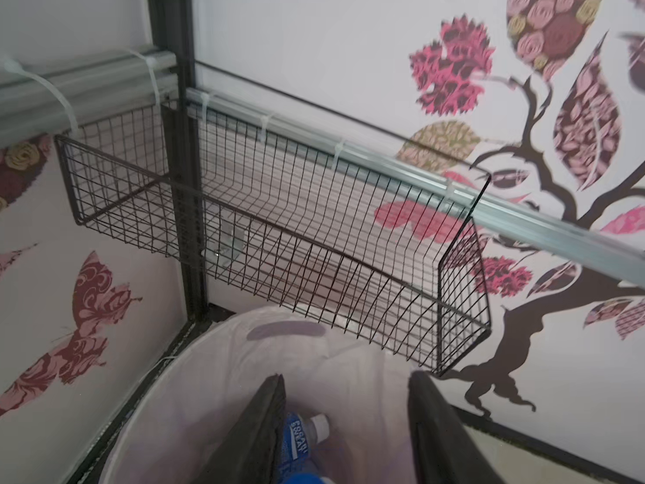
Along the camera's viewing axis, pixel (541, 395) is 55.0 cm out.
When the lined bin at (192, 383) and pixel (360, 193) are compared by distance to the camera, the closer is the lined bin at (192, 383).
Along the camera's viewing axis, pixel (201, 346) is 28.0 cm out.
